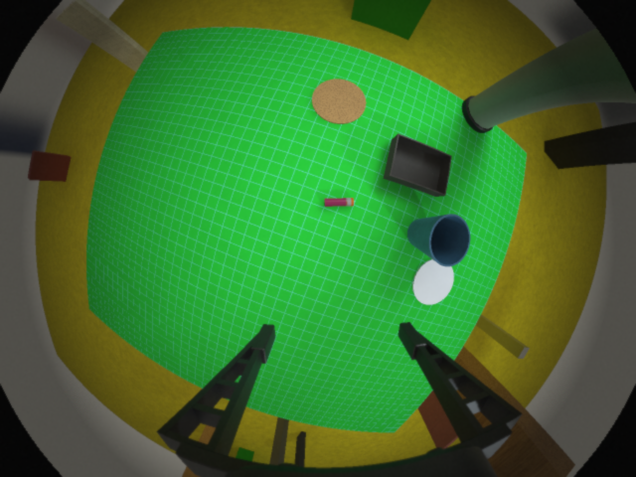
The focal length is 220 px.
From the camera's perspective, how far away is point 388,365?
421mm

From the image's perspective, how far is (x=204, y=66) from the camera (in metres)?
0.33

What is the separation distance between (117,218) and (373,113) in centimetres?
62.9

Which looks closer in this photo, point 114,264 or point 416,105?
point 416,105

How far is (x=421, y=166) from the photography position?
1.195ft

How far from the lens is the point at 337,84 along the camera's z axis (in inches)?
13.50

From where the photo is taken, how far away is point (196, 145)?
1.180 ft

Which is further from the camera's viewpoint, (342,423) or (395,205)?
(342,423)

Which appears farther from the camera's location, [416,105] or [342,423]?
[342,423]

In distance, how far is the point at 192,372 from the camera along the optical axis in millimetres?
427

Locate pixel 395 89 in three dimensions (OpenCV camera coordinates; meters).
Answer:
(0.155, -0.299, 0.347)

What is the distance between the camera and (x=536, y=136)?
3.900 ft

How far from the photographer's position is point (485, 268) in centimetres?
39.4

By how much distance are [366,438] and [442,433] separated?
43.96 inches

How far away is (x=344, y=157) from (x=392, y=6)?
161.0cm

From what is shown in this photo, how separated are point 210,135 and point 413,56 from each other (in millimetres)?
1712

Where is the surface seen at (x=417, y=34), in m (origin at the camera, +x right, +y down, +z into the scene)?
(0.832, -1.701, 1.096)
